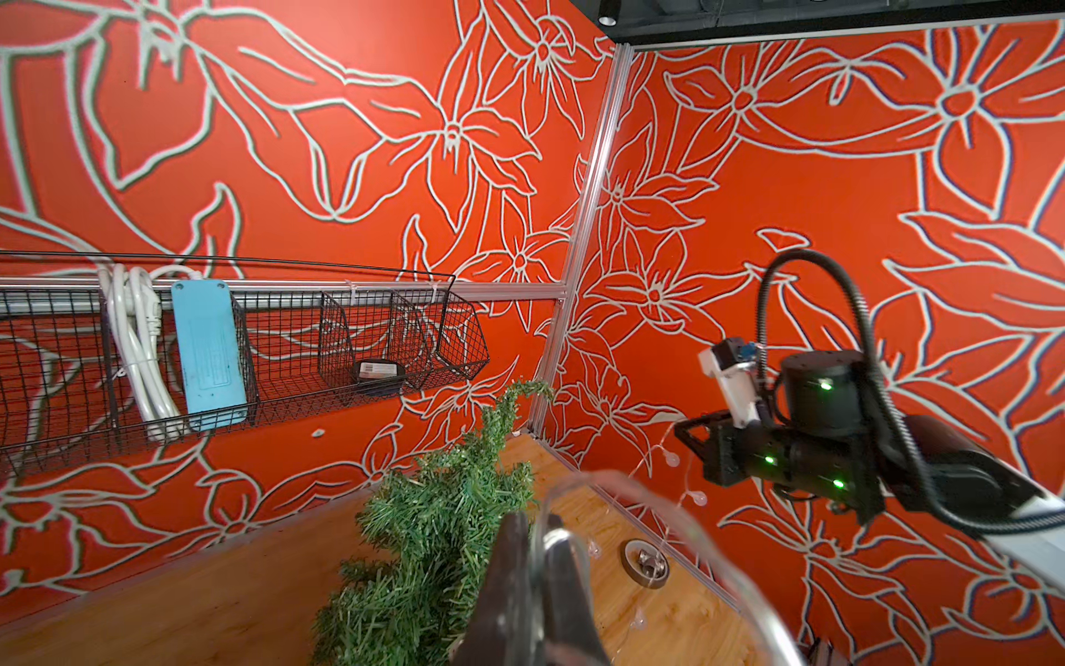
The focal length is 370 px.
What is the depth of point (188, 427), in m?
0.385
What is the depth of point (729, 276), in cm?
74.2
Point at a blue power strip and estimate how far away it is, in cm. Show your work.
Pixel: (205, 324)
Endpoints: (198, 280), (220, 426)
Size in pixels = √((220 - 198)² + (426 - 280)²) = 148 px
Actual size ≈ 16.0 cm
Depth = focal length × actual size / size in pixels = 370 × 16.0 / 148 = 40.0 cm
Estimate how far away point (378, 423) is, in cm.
74.2
